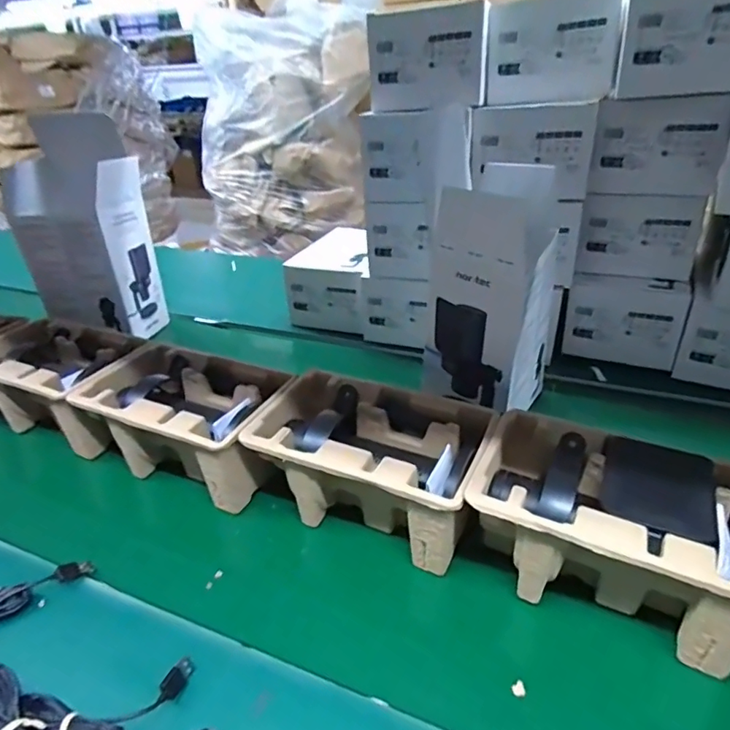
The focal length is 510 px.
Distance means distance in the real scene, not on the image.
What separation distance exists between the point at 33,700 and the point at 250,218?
143.9cm

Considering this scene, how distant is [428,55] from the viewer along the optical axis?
0.636 m

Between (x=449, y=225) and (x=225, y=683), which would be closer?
(x=225, y=683)

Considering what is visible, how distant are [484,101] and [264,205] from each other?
1077 mm

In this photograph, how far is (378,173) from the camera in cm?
70.3

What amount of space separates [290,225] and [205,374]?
3.723 ft

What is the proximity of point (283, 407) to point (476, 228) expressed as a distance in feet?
0.895

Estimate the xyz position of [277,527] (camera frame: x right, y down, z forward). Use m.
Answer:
(-0.095, 0.175, 0.550)

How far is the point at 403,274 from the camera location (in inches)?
30.72

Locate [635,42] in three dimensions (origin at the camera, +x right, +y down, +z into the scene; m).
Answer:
(0.300, -0.358, 0.565)

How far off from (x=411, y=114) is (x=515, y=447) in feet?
1.454

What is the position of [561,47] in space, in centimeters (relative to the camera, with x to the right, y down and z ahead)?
(23.6, -38.2, 61.2)

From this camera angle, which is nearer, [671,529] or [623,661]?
[671,529]

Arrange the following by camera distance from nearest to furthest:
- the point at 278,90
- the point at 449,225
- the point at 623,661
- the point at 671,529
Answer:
the point at 671,529
the point at 623,661
the point at 449,225
the point at 278,90

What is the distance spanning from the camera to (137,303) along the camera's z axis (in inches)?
34.62

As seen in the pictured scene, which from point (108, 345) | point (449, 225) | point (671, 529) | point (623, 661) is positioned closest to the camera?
point (671, 529)

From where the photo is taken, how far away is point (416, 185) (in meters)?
0.697

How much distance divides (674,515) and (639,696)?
0.173 meters

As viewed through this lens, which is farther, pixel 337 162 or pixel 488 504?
pixel 337 162

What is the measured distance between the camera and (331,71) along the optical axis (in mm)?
1456

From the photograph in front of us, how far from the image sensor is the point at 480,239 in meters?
0.512

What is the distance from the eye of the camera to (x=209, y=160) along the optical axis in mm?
1622

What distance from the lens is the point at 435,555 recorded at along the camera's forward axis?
0.462m
